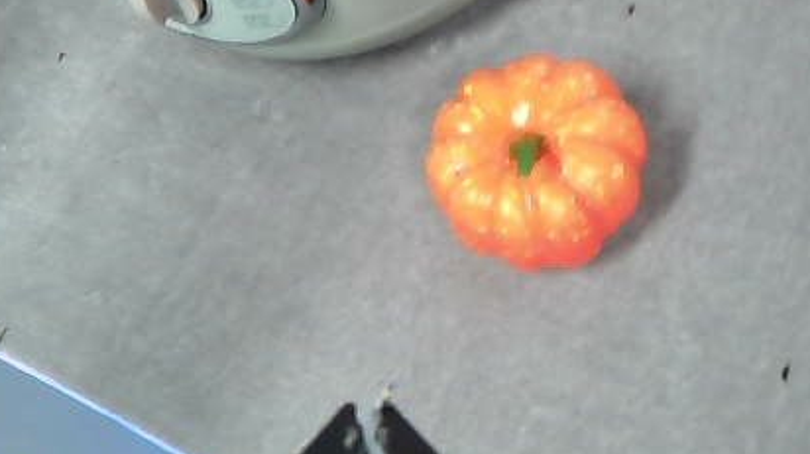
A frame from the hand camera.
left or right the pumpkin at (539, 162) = Right.
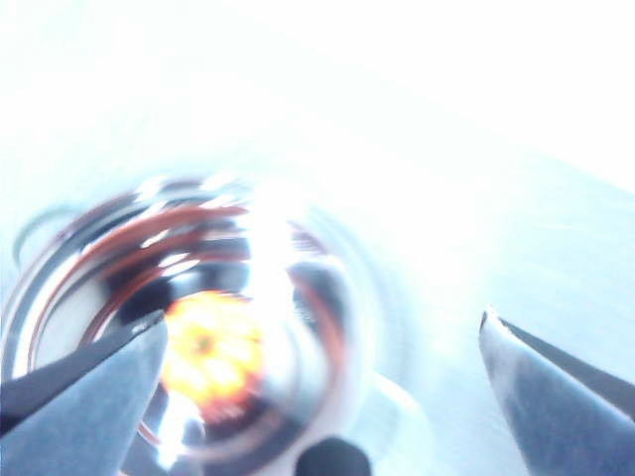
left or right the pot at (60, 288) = Left.
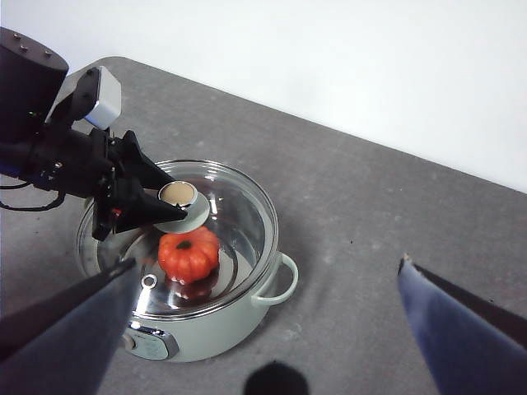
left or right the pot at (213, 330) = Left.
